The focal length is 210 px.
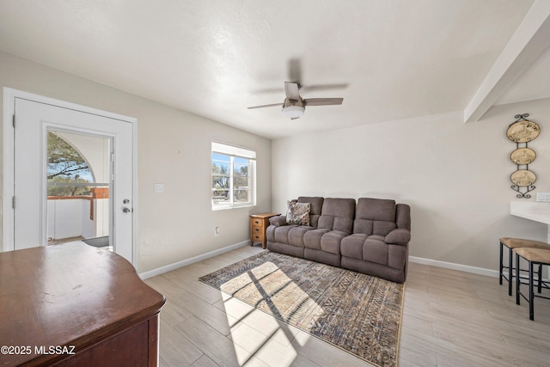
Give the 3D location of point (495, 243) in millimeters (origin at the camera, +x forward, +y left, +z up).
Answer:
(2934, -3067, -837)

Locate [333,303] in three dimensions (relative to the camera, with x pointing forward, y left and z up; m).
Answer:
(2.23, -0.61, -1.27)

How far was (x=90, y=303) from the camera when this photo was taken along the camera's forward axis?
26.3 inches

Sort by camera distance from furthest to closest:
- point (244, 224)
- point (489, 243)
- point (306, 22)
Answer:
1. point (244, 224)
2. point (489, 243)
3. point (306, 22)

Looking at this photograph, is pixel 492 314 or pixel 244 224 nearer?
pixel 492 314

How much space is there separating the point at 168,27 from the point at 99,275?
1711mm

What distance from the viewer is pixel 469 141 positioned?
3078 mm

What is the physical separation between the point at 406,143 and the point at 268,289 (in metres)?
3.15

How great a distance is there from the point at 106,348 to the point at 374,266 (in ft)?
9.89

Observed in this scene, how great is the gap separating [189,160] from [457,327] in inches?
147

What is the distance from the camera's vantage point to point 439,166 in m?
3.28

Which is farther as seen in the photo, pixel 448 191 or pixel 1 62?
pixel 448 191

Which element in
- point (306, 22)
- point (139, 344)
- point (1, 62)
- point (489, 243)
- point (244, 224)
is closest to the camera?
point (139, 344)

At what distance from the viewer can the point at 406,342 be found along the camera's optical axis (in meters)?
1.71

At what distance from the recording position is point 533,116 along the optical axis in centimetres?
271

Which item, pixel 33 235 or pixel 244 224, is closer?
pixel 33 235

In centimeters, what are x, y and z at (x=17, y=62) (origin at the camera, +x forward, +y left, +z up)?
(196, 239, 112)

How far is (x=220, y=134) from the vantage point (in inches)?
152

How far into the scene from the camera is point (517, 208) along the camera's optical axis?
276 cm

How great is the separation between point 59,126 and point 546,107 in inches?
223

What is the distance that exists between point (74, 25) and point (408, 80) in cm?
304

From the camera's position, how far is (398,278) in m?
2.69

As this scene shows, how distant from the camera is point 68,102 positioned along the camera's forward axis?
222 centimetres
